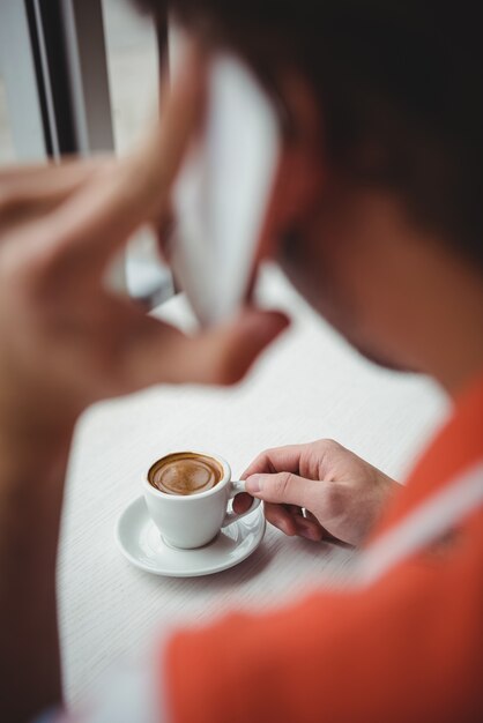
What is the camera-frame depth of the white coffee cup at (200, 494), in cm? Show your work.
Opposite edges: (144, 492), (245, 492)
Physical span parallel to the image plane ≈ 9.4 cm
Span in pixels = 245 - 144 = 101 px
Focal length ≈ 680 px
Depth = focal length · physical span / span in pixels = 680 · 9.4 / 101 = 63.3 cm
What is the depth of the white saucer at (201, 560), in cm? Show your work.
Opposite edges: (116, 532), (264, 536)
Physical span parallel to the image plane ≈ 14.2 cm
Span in pixels = √((264 - 116)² + (536 - 532)²) = 148 px
Depth = focal length · physical span / span in pixels = 680 · 14.2 / 148 = 65.2 cm
